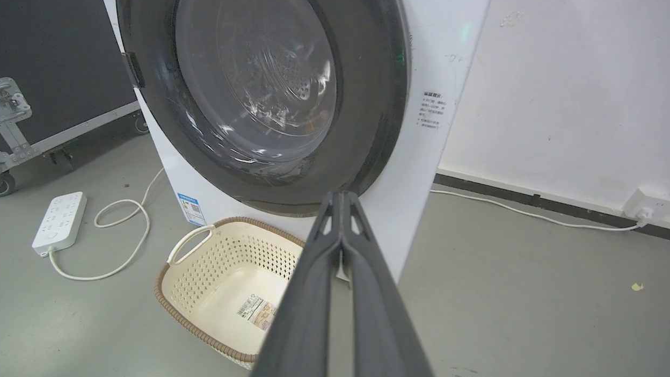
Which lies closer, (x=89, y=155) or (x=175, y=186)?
(x=175, y=186)

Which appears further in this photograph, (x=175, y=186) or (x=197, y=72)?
(x=175, y=186)

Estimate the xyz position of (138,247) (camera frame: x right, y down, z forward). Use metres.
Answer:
(-0.549, 0.165, 0.719)

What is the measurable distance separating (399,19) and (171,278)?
1.897 feet

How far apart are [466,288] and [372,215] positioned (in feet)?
1.264

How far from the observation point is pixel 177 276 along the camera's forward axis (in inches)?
20.71

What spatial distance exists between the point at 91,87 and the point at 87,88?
0.057ft

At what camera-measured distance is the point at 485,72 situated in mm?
746

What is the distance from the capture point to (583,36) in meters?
0.620

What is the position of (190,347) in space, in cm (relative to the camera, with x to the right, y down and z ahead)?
(-29.6, 32.6, 53.2)

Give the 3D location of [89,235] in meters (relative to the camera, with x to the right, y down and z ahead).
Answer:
(-0.727, 0.139, 0.750)

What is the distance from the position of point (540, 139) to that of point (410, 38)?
73.2 cm

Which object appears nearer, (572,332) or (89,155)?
(572,332)

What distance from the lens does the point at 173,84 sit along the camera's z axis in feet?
1.512

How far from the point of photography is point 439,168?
0.963 meters

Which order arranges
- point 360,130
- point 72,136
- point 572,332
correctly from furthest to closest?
point 72,136 > point 572,332 > point 360,130

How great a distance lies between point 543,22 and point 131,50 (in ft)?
3.017

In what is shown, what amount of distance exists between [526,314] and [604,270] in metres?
0.321

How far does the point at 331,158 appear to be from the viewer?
1.305ft

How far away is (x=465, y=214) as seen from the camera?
2.877 ft

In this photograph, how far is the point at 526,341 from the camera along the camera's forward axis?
0.564m

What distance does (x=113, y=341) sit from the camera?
0.531m

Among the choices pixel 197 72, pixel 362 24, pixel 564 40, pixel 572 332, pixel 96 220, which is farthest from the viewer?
pixel 96 220
